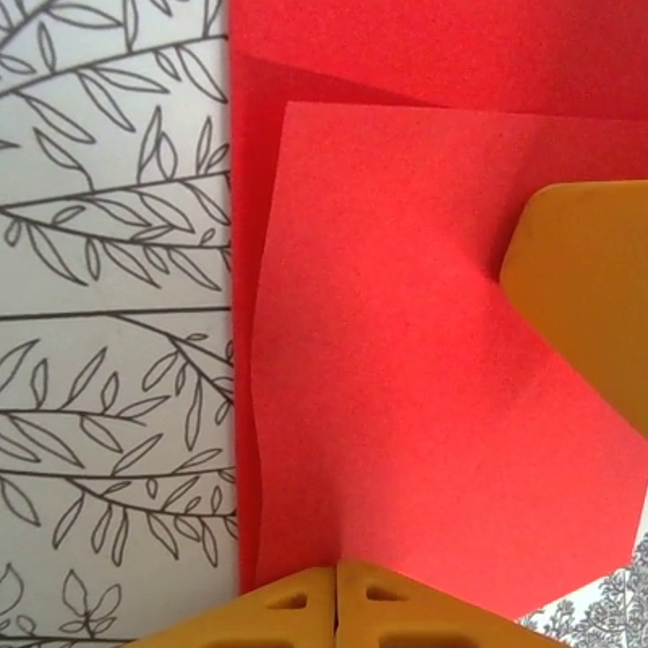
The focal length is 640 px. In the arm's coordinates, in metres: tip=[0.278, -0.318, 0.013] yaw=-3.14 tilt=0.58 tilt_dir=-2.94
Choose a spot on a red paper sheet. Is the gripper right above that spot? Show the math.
Red paper sheet: pixel (433, 446)
Where the gripper would land: (325, 584)
Offset right in the image ≈ 0.018 m
Offset up in the image ≈ 0.019 m
Image right, in the arm's axes = (cos(yaw), sin(yaw)) = (cos(-3.14), sin(-3.14)) = (-1.000, -0.002)
Image up, in the arm's axes = (-sin(yaw), cos(yaw)) = (0.002, -1.000)
Move = offset right * image right + offset up * image up = 0.018 * (-1.000, -0.002) + 0.019 * (0.002, -1.000) = (-0.018, -0.019) m
Goal = tip + move = (0.278, -0.318) + (-0.018, -0.019) = (0.260, -0.337) m
Length of the move = sqrt((-0.018)^2 + (-0.019)^2) = 0.026 m
Lined up (within 0.02 m)? 0.026 >= 0.02, so no
